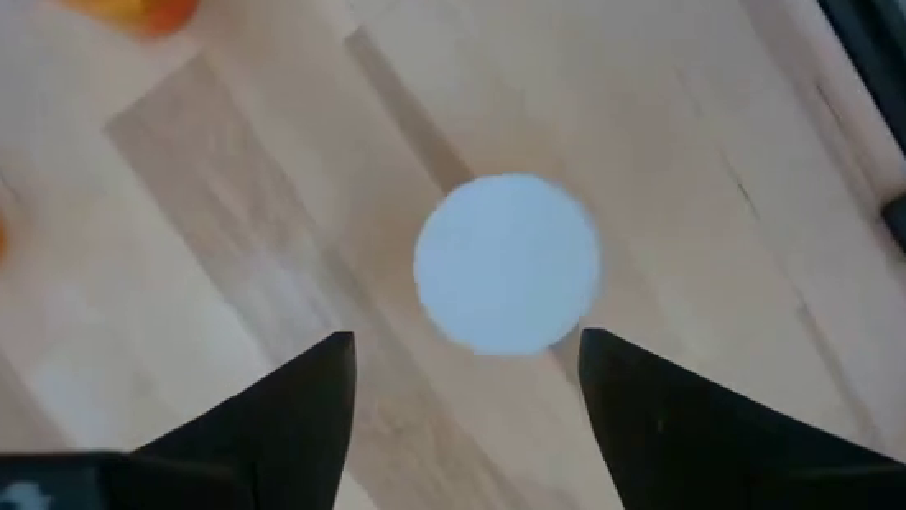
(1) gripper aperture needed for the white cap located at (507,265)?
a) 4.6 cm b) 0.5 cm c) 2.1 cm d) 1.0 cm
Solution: a
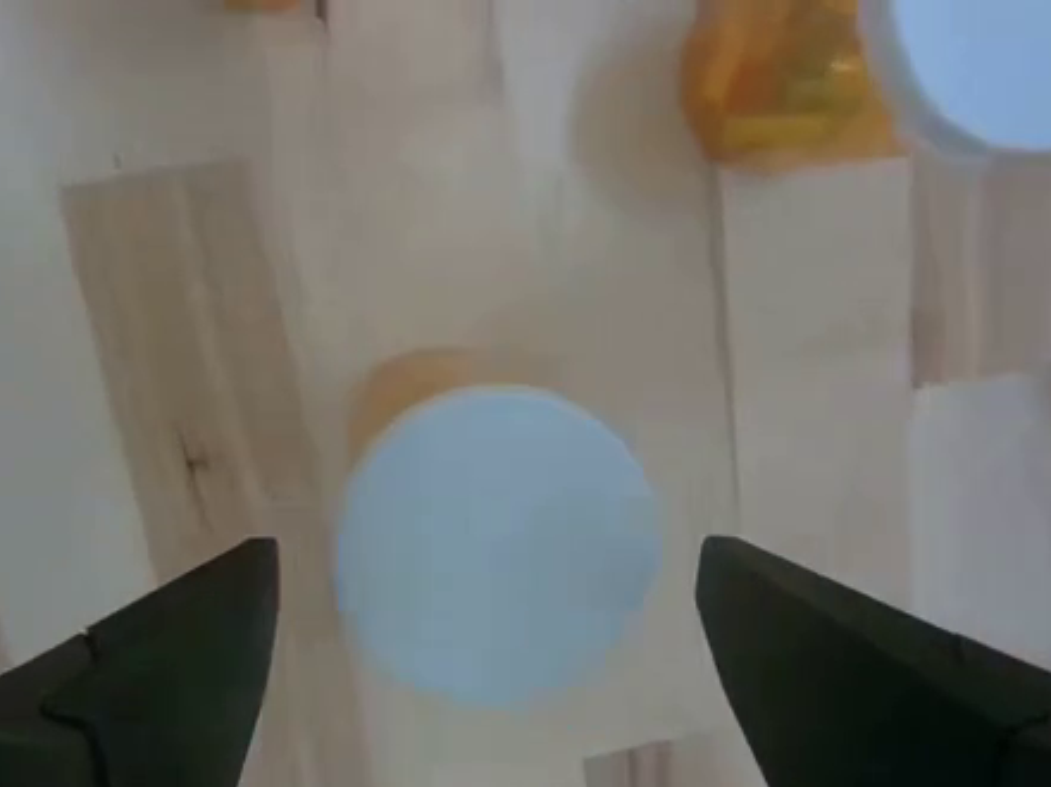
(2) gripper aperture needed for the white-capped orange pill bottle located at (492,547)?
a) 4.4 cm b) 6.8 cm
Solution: a
